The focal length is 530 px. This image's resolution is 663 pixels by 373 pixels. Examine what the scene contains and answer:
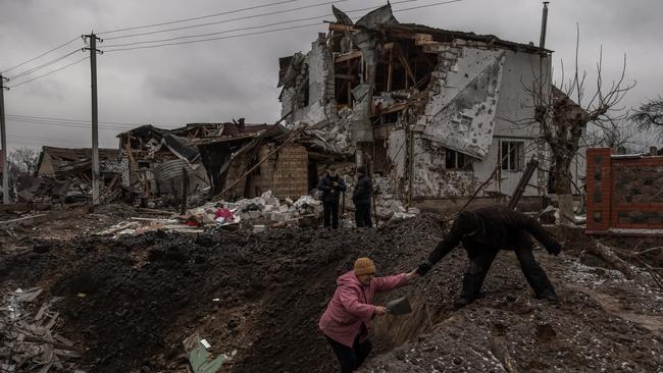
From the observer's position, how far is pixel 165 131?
32.5 meters

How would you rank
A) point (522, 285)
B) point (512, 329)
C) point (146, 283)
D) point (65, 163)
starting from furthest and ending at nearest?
point (65, 163)
point (146, 283)
point (522, 285)
point (512, 329)

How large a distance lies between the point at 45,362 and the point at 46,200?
69.4ft

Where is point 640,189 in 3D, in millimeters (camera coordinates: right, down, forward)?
(5205, 43, 8953)

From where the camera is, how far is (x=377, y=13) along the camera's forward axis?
54.7 feet

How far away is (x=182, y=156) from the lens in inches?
993

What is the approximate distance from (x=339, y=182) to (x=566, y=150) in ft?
16.0

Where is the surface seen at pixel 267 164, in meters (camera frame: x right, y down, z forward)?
(-2.18, -0.75, 18.17)

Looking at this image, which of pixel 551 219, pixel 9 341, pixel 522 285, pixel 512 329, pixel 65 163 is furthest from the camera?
pixel 65 163

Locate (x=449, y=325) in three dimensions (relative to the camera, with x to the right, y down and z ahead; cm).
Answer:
(99, 117, 447)

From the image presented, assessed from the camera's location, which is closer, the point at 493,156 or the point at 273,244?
the point at 273,244

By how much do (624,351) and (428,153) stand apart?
12523 millimetres

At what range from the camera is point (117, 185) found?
27.0m

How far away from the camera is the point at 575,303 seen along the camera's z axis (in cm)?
512

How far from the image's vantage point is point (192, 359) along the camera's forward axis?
6.85 meters

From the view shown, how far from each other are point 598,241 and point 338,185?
16.5 ft

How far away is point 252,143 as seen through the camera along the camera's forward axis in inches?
728

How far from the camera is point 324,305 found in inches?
277

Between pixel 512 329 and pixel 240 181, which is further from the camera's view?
pixel 240 181

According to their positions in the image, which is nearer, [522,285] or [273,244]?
[522,285]

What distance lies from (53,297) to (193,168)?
14924 mm

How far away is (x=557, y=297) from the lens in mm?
5105

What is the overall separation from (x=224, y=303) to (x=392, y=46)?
11.6 m
